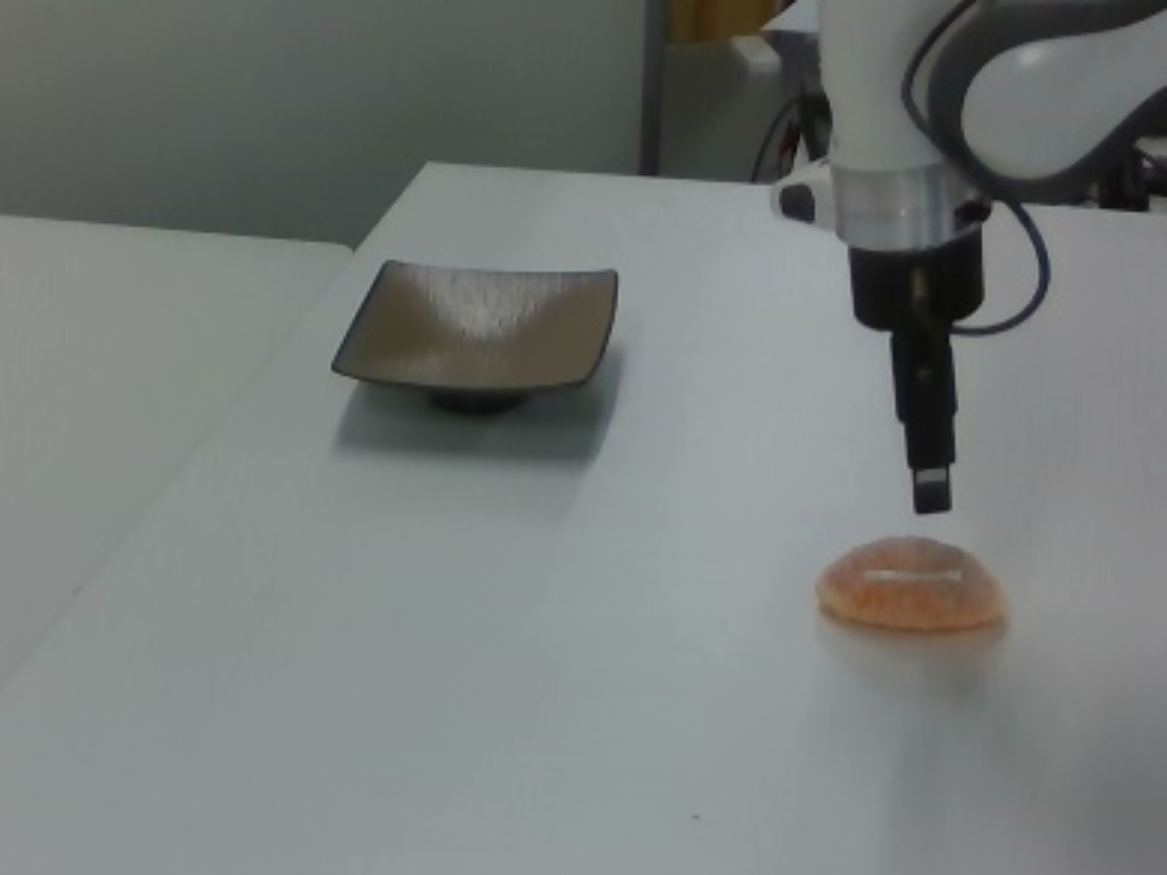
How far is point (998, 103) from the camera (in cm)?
88.6
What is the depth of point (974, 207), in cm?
102.7
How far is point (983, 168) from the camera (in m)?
0.91
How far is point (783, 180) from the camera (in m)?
1.10
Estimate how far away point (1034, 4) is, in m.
0.88
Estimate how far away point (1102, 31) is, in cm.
86.1
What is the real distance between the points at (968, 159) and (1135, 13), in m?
0.10
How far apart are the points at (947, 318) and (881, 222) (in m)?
0.07
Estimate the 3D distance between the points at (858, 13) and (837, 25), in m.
0.01
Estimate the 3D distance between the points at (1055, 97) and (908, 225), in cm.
15.9
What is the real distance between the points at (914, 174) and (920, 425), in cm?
14.5
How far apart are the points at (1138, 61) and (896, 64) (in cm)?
14.9
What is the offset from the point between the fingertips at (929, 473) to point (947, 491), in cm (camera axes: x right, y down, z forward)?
-0.5, 1.6, -4.9
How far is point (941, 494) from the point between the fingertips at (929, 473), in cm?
5.8
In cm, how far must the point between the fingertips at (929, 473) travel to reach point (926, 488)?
6.0
